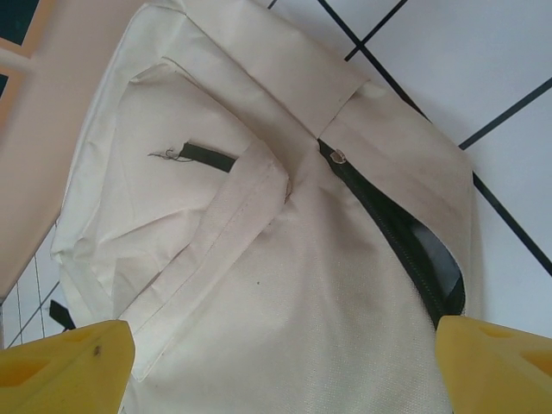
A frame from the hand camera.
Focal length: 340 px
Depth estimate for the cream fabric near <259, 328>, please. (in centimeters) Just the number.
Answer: 21
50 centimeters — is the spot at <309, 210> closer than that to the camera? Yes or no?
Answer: yes
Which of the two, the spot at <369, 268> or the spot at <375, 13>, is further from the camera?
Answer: spot at <375, 13>
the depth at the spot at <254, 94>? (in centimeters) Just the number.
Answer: 25
